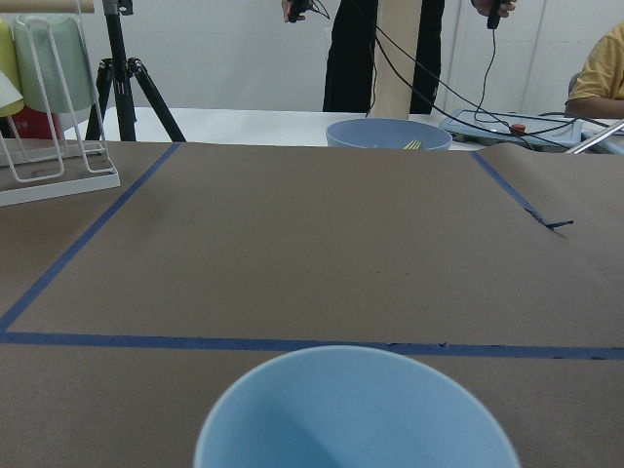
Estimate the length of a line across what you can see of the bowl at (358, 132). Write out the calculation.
Real size ≈ 19.6 cm
Opposite edges: (326, 131), (449, 135)
Apparent size = sqrt((449 - 326)^2 + (135 - 131)^2) = 123 px
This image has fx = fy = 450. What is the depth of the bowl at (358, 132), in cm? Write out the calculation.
Depth = focal length * real size / apparent size = 450 * 19.6 / 123 = 71.7 cm
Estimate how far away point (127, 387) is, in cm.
23.7
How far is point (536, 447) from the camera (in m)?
0.211
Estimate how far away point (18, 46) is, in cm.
42.7
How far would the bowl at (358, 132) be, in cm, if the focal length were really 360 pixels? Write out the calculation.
Depth = focal length * real size / apparent size = 360 * 19.6 / 123 = 57.4 cm
